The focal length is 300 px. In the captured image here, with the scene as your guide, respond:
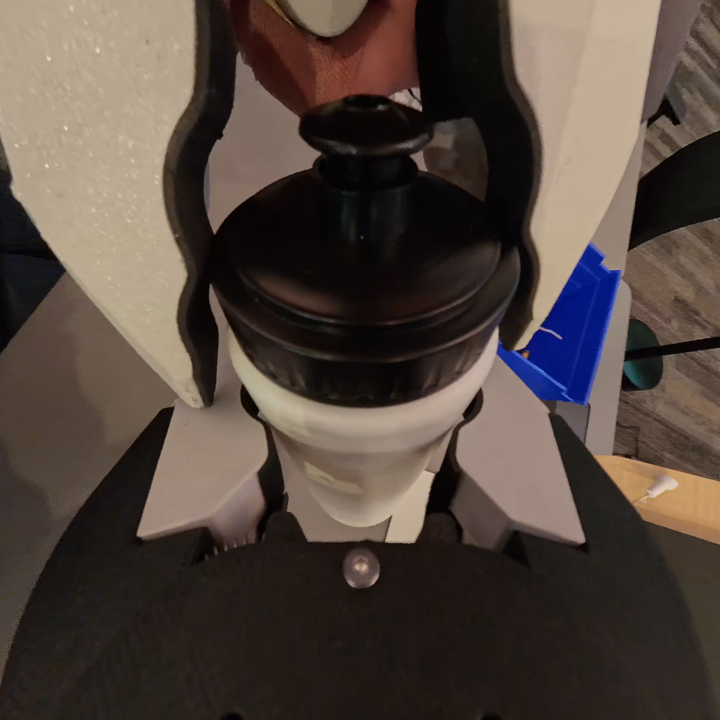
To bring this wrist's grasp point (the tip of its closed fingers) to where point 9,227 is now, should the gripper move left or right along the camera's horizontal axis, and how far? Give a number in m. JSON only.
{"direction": "left", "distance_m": 0.364}

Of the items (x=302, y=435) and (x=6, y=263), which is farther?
(x=6, y=263)

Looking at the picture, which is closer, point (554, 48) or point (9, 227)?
point (554, 48)

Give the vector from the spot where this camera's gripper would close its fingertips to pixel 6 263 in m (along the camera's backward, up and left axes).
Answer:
(-0.160, 0.085, 0.366)

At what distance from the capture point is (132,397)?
289mm

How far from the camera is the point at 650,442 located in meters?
1.579

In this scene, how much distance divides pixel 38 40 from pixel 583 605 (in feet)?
0.364

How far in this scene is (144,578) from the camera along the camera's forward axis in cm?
5.1

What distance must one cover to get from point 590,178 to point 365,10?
0.261ft

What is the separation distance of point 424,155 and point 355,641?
120 mm

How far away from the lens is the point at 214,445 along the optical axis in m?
0.075

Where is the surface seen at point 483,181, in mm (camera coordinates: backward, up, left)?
(-79, 47, -32)

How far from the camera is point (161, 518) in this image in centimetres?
6.0

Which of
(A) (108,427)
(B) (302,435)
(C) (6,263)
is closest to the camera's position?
(B) (302,435)

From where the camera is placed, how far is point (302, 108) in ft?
0.290

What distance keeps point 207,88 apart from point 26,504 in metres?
0.365

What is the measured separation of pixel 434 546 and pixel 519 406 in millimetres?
52

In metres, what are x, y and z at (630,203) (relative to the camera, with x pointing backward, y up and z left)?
(-0.653, 0.339, -0.585)

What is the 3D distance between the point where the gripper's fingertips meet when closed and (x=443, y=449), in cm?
29.3

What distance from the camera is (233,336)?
7.4 centimetres

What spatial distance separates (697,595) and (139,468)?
0.306 m

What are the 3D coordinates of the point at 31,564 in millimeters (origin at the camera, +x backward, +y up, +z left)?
(-246, -167, 267)

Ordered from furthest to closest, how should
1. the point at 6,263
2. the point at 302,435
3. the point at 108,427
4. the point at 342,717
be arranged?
the point at 6,263 → the point at 108,427 → the point at 302,435 → the point at 342,717

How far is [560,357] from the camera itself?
41.5 centimetres

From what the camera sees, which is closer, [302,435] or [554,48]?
[554,48]

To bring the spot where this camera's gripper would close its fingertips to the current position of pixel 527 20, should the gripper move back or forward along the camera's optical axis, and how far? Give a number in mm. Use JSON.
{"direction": "back", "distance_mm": 107}

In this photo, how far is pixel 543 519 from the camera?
0.199ft
